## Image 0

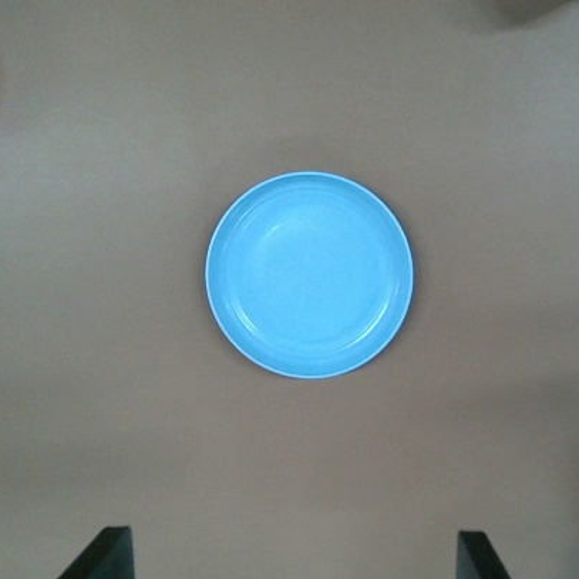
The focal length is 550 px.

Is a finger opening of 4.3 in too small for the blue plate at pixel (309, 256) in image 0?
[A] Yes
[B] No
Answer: A
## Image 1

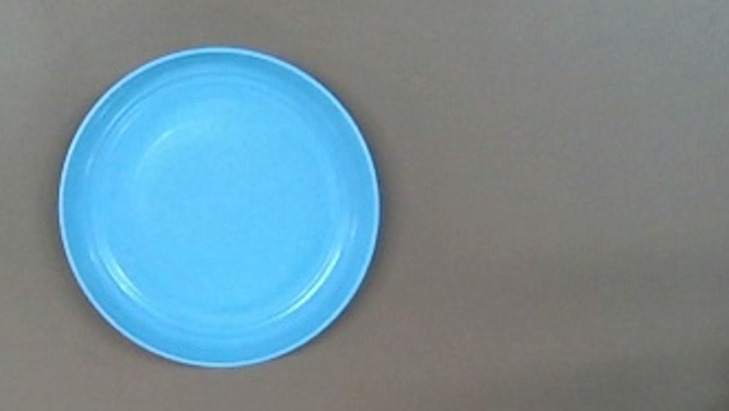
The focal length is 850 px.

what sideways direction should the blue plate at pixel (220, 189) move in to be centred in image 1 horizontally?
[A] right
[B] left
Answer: A
